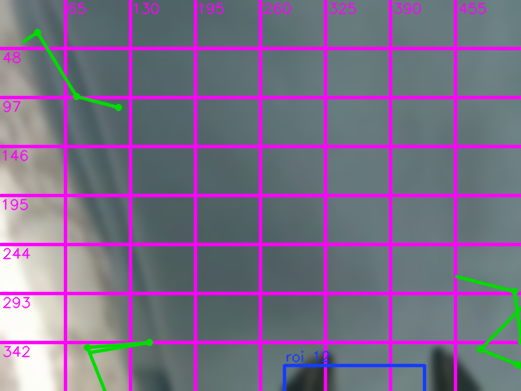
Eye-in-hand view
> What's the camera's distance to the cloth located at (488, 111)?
roughly 19.0 cm
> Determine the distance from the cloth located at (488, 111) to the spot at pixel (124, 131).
roughly 9.3 cm
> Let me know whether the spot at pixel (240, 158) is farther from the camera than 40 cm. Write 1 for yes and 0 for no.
0
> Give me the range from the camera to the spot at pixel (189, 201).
roughly 18.4 cm
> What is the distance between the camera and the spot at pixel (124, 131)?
roughly 17.9 cm
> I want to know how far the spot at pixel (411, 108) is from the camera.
roughly 18.7 cm
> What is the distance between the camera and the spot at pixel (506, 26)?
roughly 18.5 cm
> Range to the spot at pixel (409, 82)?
roughly 18.5 cm
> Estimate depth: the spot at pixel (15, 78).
roughly 17.7 cm
